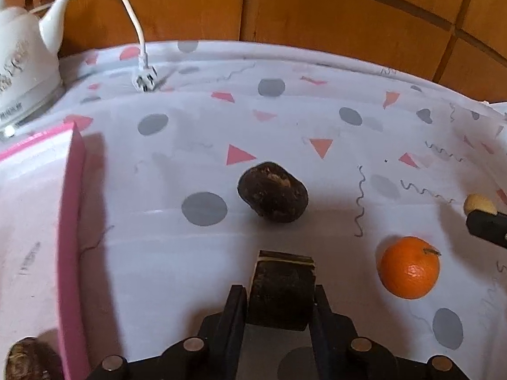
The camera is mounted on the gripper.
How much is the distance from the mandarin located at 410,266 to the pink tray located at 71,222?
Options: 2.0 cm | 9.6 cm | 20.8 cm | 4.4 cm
20.8 cm
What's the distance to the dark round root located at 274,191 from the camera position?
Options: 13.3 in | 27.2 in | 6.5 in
6.5 in
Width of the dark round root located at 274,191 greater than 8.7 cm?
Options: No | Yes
No
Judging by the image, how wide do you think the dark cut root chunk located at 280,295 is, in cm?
2.6 cm
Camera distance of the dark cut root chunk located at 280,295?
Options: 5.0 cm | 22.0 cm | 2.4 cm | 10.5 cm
10.5 cm
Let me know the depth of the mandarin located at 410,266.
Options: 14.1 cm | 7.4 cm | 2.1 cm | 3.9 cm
14.1 cm
